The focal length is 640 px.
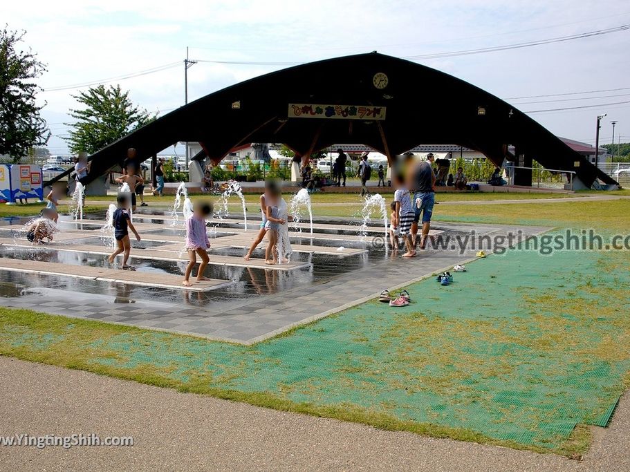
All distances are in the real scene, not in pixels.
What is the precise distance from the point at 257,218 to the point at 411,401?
15.8 meters

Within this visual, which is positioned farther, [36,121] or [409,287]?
[36,121]

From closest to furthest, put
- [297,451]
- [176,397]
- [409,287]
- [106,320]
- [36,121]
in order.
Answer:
1. [297,451]
2. [176,397]
3. [106,320]
4. [409,287]
5. [36,121]

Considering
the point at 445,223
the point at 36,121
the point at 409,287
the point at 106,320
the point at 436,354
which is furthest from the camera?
the point at 36,121

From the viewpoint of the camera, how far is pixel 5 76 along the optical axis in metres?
30.4

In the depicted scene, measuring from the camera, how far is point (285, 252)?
38.3 feet

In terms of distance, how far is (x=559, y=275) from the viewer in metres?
10.1

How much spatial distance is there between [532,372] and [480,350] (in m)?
0.69

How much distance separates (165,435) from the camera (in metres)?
4.47

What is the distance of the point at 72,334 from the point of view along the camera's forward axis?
270 inches

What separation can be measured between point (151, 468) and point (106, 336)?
2972mm

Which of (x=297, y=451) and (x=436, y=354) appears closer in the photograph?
(x=297, y=451)

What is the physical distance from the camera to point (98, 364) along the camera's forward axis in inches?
230

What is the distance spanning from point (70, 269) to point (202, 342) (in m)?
5.39

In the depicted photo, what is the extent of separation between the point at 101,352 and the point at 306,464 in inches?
117

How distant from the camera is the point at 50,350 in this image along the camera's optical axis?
247 inches

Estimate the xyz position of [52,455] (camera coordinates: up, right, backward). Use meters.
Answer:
(-1.46, -1.75, -4.23)

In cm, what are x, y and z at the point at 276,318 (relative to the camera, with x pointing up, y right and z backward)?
(-99, -46, -759)

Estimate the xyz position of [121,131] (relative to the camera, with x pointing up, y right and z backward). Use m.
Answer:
(7.64, -14.17, -46.42)

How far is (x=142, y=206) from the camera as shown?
2374 cm

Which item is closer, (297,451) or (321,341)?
(297,451)

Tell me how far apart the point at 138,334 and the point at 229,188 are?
24574 millimetres

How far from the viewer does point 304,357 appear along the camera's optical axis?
6074 millimetres
